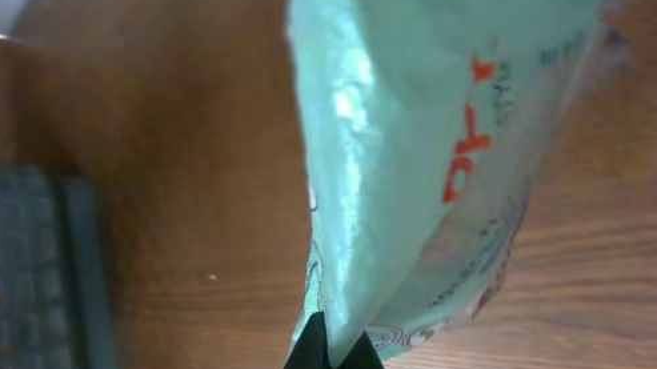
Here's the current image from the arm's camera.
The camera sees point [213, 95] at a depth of 303 millimetres.
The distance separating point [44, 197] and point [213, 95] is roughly 240 millimetres.
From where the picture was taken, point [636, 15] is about 138 millimetres away.
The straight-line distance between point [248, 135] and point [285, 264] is 86 millimetres.
